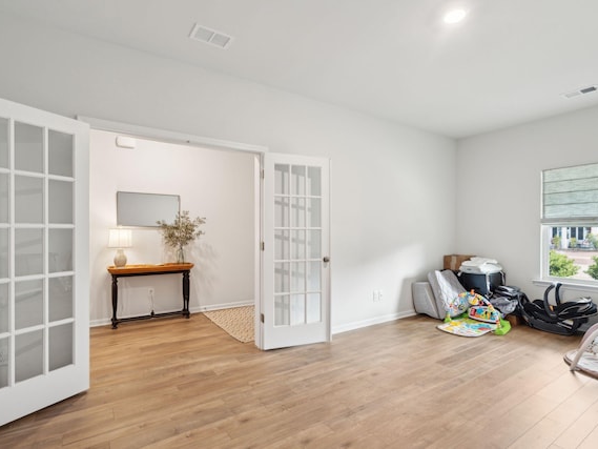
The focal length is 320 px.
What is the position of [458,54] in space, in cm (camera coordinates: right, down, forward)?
(140, -149, 285)

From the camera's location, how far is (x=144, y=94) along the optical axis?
108 inches

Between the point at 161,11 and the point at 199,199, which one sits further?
the point at 199,199

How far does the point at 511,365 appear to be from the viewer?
120 inches

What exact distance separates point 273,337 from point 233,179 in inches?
120

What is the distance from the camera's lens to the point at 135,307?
4.52 metres

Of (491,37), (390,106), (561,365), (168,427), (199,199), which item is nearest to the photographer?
(168,427)

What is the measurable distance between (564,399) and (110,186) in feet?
17.5

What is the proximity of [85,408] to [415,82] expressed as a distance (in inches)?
159

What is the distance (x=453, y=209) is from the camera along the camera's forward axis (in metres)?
5.42

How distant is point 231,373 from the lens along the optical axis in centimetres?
278

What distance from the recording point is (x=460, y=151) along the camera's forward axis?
5396mm

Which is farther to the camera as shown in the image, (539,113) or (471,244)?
(471,244)

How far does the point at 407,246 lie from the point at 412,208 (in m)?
0.57

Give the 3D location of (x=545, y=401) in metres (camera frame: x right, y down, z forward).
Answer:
(1.80, 1.29, 2.39)

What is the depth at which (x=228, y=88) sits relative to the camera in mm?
3176

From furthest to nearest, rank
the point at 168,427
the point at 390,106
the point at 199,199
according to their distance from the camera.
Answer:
the point at 199,199, the point at 390,106, the point at 168,427

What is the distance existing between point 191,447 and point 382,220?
11.2ft

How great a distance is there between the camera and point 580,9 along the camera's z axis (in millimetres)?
2269

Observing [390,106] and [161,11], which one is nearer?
[161,11]

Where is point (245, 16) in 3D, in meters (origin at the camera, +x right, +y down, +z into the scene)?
(-0.39, -1.52, 2.33)

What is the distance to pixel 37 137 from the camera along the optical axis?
2183 millimetres

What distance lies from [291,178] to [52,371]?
2.62 meters
